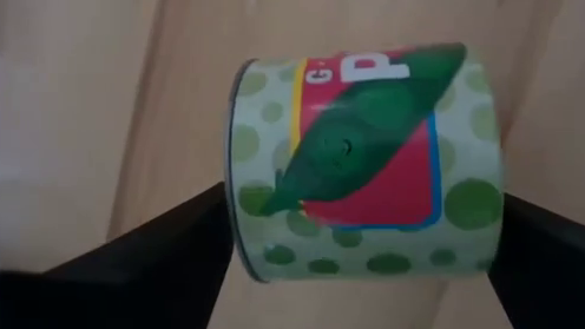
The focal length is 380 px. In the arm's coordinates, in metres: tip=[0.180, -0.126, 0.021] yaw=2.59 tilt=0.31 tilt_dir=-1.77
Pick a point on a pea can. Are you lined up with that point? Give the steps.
Pea can: pixel (366, 163)
Going straight down, the gripper lands at: (359, 204)
Gap right in the image ≈ 0.002 m
Gap up in the image ≈ 0.018 m
Image right, in the arm's axes = (cos(yaw), sin(yaw)) = (cos(2.59), sin(2.59)) = (-0.852, 0.524)
Image up, in the arm's axes = (-sin(yaw), cos(yaw)) = (-0.524, -0.852)
Move = gap right × image right + gap up × image up = 0.002 × (-0.852, 0.524) + 0.018 × (-0.524, -0.852) = (-0.011, -0.014) m
New position = tip + move = (0.180, -0.126) + (-0.011, -0.014) = (0.169, -0.140) m
Distance to move = √((-0.011)² + (-0.014)²) = 0.018 m
Lined up (within 0.02 m)? 0.018 < 0.02, so yes
